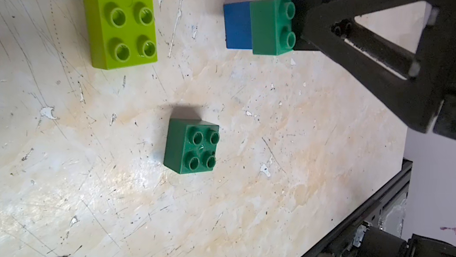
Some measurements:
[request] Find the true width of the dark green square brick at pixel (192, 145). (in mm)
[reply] 37 millimeters
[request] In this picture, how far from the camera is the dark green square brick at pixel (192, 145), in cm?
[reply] 19.5 centimeters
